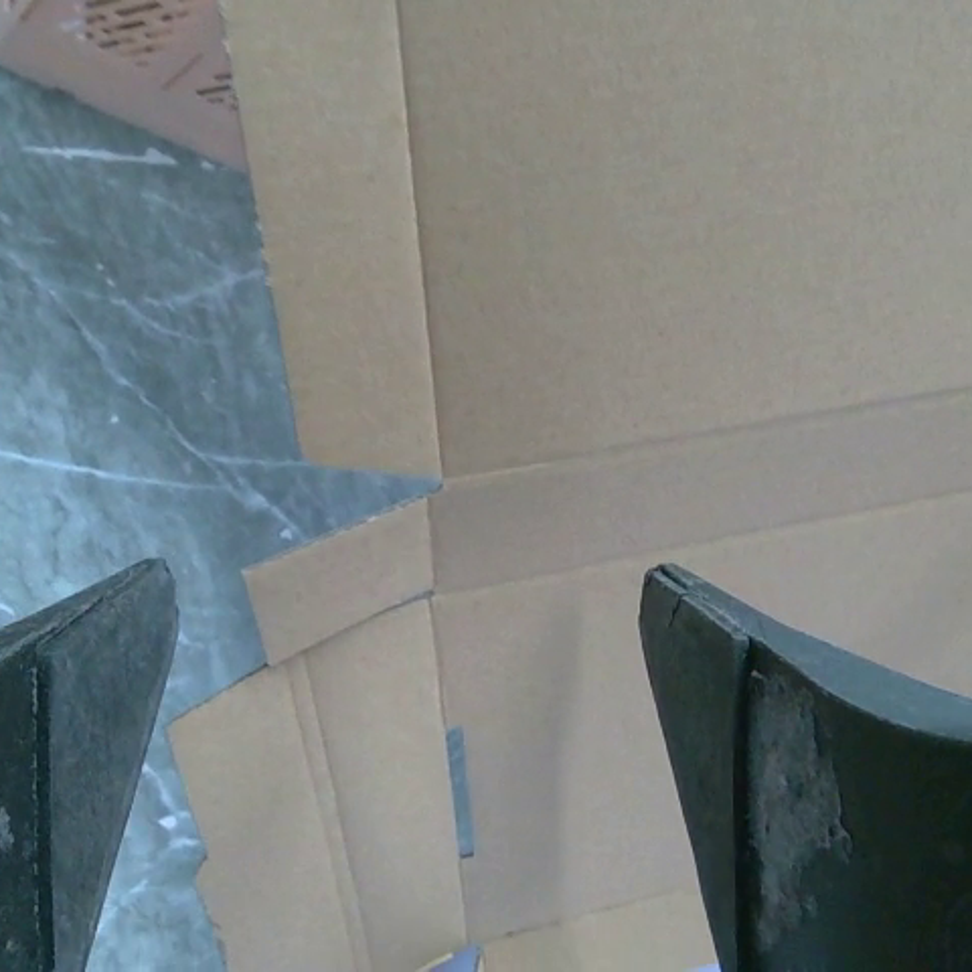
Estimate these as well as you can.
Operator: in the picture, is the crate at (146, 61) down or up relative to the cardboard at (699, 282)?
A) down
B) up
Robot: B
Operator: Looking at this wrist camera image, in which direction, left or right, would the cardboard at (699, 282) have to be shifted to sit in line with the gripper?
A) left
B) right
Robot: A
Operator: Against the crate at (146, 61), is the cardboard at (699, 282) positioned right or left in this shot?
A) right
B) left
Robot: A
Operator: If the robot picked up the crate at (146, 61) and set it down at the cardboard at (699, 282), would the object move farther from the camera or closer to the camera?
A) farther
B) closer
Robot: B
